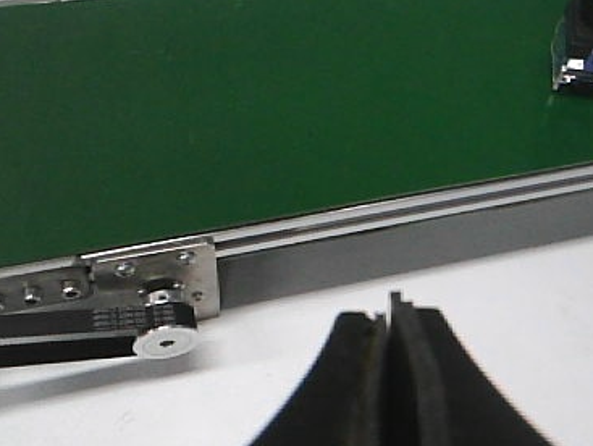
(1) Distance, the surface at x=212, y=341 to the surface at x=349, y=288?
Solution: 0.072 m
(2) Please report the distance between the lens and the surface at x=417, y=164.
Solution: 0.360 m
(3) What is the true 3D distance from the surface at x=464, y=254 to the surface at x=535, y=21?
Solution: 0.131 m
(4) For the log: distance between the surface at x=417, y=164 and the surface at x=475, y=181?
Solution: 0.028 m
